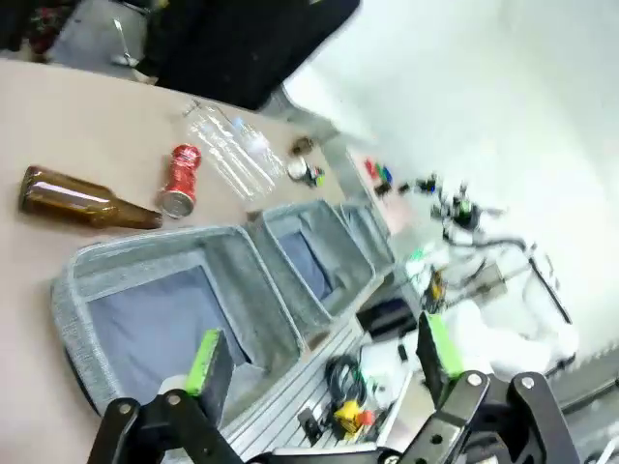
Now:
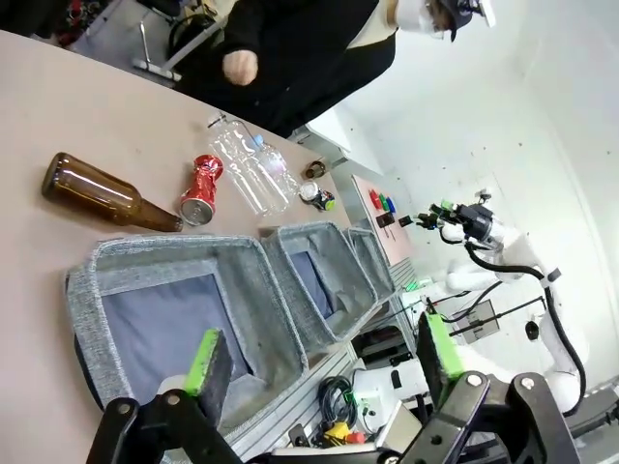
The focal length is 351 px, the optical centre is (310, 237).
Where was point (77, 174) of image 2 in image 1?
[50, 184]
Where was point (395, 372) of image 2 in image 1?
[401, 347]
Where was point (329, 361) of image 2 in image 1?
[334, 338]
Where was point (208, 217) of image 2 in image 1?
[190, 208]
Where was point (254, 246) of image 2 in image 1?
[239, 233]
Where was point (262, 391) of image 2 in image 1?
[262, 379]
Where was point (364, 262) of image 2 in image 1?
[360, 236]
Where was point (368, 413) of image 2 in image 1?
[378, 389]
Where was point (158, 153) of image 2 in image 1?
[134, 150]
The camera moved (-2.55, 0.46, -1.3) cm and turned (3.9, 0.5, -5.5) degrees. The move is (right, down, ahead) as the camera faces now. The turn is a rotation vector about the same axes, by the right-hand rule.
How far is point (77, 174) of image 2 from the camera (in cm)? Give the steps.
Same point in image 1: (50, 184)
Lens distortion: too large to triangulate
Estimated depth: about 30.4 cm
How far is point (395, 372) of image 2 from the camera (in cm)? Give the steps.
Same point in image 1: (401, 347)
Lens distortion: too large to triangulate
Estimated depth: about 97.9 cm
